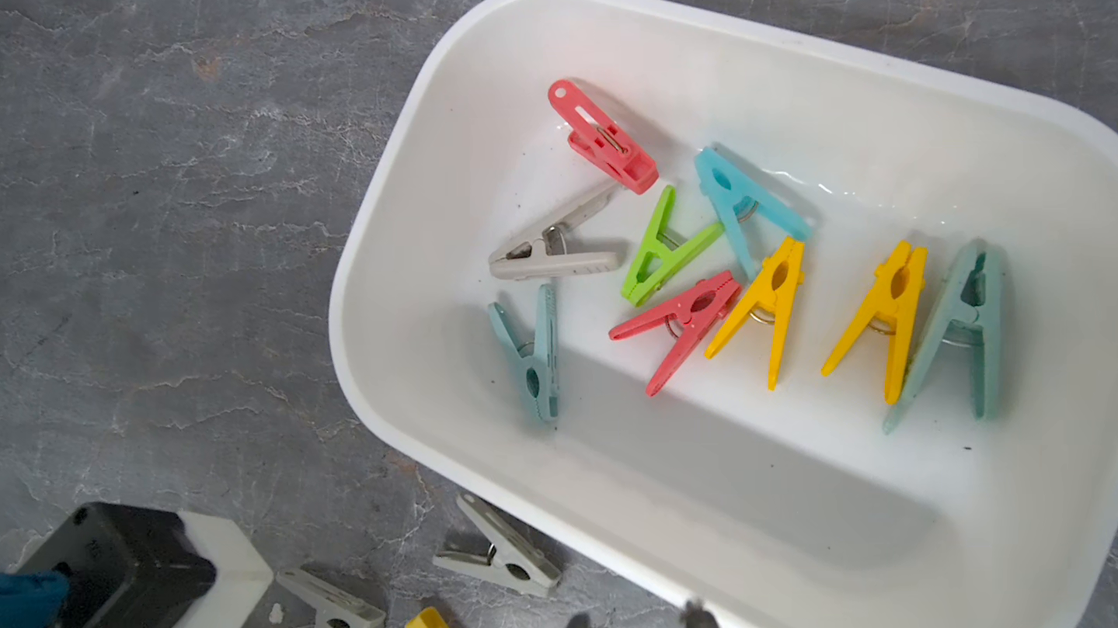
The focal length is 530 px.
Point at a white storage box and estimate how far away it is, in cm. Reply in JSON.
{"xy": [388, 221], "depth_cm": 19.4}
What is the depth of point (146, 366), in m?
0.292
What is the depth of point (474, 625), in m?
0.230
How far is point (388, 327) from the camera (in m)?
0.197
